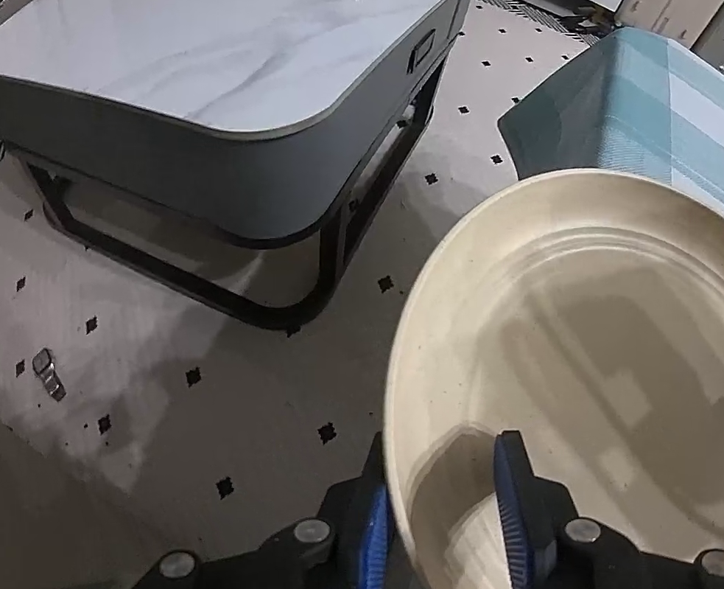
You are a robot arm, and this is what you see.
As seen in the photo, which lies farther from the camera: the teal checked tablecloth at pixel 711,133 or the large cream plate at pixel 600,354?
The teal checked tablecloth

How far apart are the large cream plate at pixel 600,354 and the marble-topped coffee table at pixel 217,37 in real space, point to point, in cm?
About 40.5cm

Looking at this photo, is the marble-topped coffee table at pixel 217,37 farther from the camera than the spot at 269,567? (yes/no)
Yes

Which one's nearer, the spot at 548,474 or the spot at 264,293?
The spot at 548,474

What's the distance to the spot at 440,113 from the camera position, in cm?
About 85.7cm

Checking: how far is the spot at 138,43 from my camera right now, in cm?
About 35.5cm

